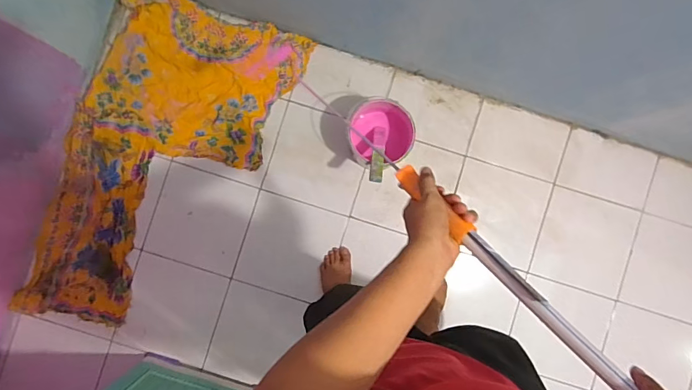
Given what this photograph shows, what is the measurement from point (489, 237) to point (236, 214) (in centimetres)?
77.3

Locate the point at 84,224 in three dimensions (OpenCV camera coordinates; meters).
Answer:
(-0.801, 0.089, 1.273)

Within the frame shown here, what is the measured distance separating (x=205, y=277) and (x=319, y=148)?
531 millimetres

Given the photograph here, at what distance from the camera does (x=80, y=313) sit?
1253 mm

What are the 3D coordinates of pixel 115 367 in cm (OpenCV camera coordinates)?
(-69.3, 51.8, 124.7)

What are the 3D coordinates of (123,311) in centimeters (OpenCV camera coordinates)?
(-68.0, 35.4, 126.6)

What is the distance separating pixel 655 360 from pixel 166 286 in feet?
4.949

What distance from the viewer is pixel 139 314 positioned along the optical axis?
4.171ft

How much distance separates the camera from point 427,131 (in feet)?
4.274

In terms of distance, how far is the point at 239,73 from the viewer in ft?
4.235

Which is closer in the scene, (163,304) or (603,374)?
(603,374)

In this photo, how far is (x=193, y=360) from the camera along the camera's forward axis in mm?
1254

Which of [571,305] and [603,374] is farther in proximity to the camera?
[571,305]

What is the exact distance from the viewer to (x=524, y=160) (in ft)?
4.280

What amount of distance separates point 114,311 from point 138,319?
0.245 ft

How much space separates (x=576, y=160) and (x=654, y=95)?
0.876 ft

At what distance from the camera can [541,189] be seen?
4.151ft

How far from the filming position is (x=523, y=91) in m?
1.281

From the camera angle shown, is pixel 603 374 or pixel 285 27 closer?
pixel 603 374

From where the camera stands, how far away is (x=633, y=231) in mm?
1265

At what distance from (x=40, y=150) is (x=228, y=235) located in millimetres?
571
